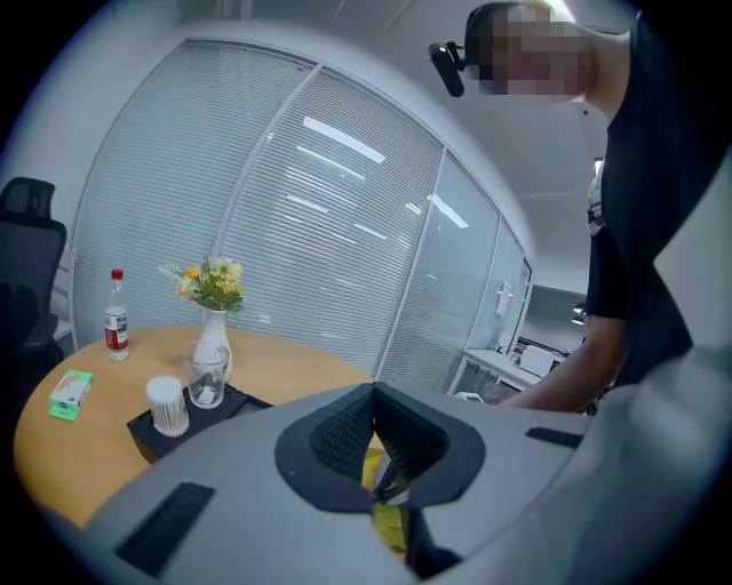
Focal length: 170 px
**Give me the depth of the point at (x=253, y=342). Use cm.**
63.6 cm.

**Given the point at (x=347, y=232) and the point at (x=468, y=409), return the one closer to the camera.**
The point at (x=468, y=409).

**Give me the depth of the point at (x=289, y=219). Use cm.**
76.7 cm.

